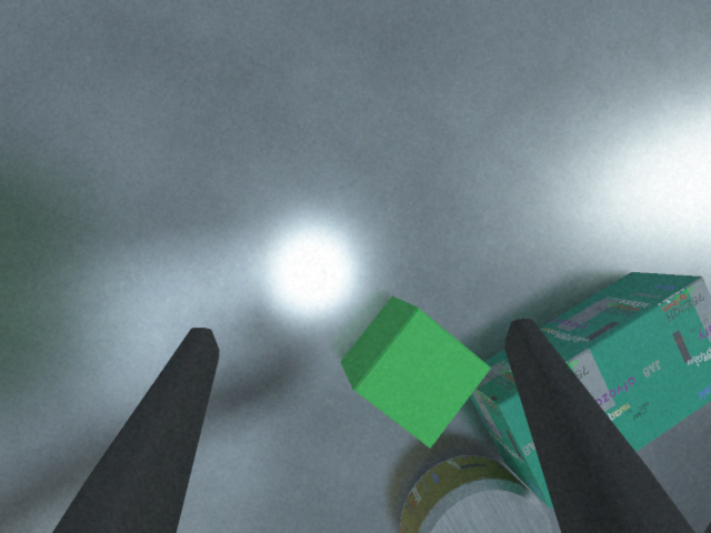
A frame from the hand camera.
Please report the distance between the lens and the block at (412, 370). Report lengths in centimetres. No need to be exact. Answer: 20 centimetres.
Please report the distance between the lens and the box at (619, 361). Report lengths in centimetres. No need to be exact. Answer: 22 centimetres.
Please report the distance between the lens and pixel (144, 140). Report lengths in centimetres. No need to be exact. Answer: 22 centimetres.
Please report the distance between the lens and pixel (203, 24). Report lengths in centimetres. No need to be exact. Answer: 22 centimetres.
